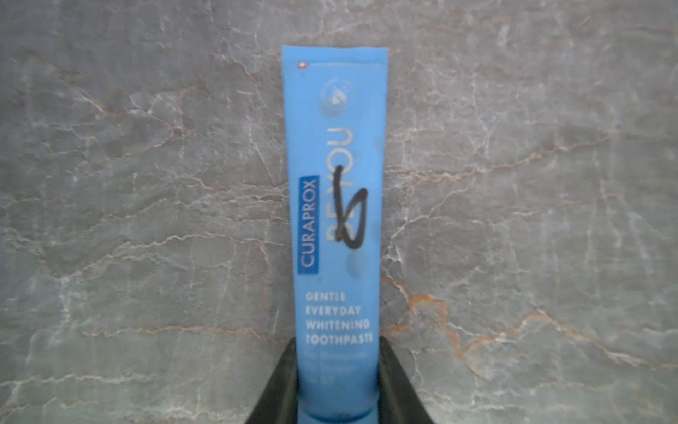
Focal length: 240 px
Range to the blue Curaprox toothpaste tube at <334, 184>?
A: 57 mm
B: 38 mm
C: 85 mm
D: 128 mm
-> C
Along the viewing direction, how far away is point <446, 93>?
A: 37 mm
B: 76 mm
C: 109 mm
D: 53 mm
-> C
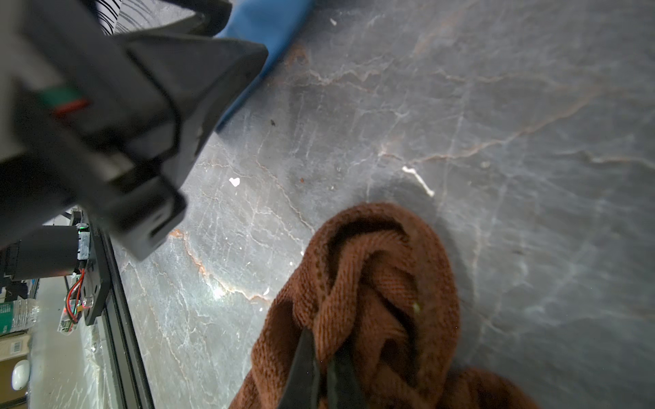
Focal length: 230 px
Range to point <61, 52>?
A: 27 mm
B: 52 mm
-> B
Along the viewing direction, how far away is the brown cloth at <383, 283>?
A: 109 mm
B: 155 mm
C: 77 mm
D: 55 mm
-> C
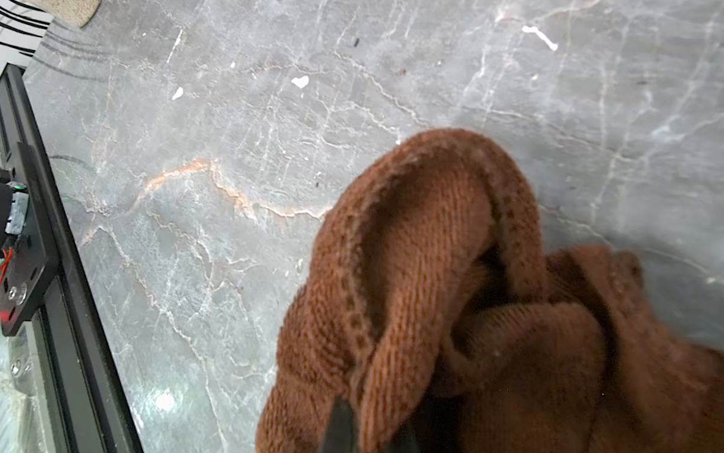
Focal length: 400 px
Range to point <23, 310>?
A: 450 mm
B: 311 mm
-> B
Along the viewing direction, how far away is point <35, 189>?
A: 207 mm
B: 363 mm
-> B
